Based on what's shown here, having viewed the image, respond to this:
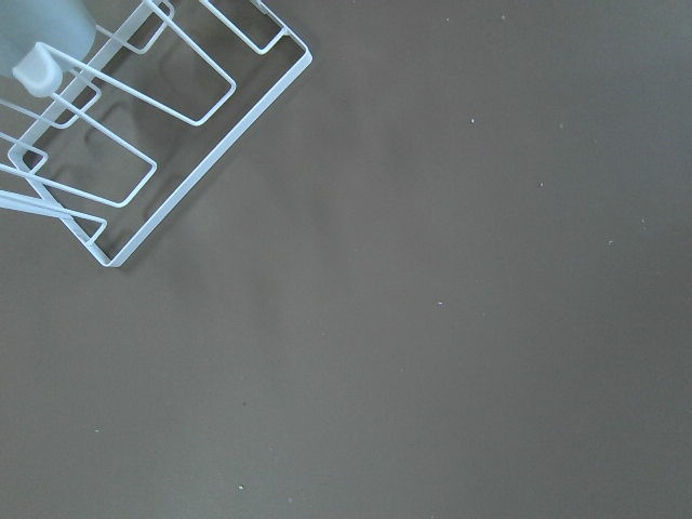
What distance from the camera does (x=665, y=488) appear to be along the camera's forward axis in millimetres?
336

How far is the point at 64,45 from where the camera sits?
1.066 ft

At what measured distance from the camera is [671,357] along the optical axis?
1.111 feet

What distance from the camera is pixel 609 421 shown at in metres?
0.344

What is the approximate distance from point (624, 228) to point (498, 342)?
11.6 cm

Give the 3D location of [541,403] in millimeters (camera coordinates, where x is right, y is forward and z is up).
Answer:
(136, 351, -99)

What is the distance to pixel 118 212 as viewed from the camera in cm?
41.0

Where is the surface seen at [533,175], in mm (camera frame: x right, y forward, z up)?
(133, 358, 62)

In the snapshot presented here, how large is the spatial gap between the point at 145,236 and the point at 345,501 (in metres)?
0.256

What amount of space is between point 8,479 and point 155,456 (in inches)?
5.35

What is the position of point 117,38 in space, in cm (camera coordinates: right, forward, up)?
(-17.2, 37.6, 16.8)

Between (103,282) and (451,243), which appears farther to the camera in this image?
(103,282)

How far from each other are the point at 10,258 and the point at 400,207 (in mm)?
331

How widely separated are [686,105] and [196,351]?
39.6cm

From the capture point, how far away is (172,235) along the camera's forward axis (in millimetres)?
401

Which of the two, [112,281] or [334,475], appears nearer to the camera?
[334,475]

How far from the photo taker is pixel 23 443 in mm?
416

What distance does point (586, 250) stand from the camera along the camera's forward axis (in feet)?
1.148

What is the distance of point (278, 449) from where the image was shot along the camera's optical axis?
380 millimetres

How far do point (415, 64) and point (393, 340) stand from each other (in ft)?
0.673

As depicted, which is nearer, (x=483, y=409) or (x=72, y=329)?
(x=483, y=409)
